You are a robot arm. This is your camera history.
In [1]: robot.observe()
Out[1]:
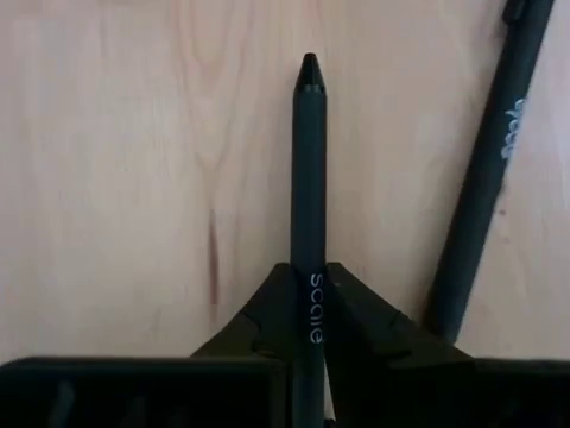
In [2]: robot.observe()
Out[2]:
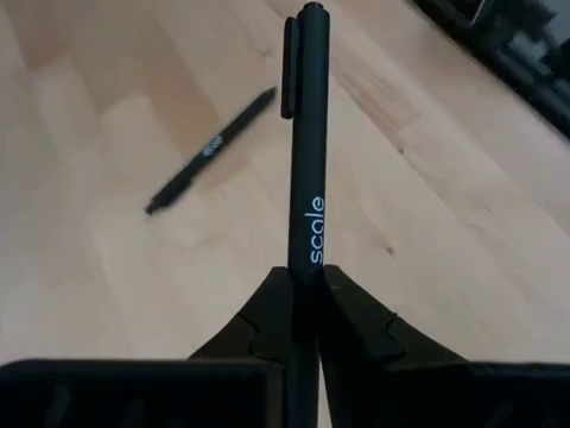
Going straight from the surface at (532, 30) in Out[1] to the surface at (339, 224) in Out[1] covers 3 inches.
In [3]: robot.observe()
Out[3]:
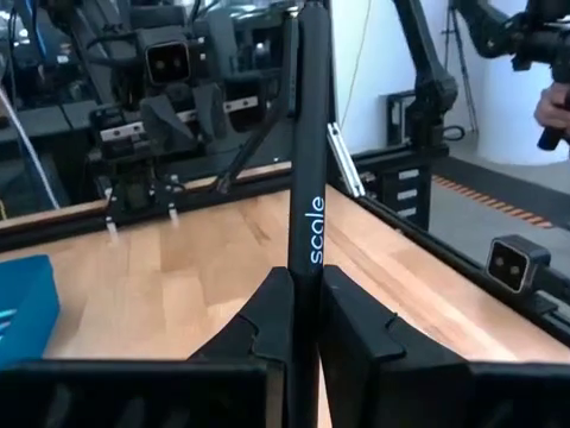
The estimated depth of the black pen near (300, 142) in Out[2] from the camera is 4 inches.
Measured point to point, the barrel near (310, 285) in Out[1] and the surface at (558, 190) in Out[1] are 3 inches apart.
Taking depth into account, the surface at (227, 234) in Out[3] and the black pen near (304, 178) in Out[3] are 20 inches apart.
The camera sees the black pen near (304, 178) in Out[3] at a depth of 4 inches.
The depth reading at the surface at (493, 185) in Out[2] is 10 inches.
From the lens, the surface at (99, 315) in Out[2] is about 11 inches away.
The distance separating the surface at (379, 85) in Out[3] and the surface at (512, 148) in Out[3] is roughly 47 inches.
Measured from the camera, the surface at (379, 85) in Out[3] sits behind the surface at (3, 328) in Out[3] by 119 inches.
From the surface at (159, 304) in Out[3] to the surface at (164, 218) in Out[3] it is 11 inches.
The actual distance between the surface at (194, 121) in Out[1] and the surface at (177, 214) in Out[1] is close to 1 inch.
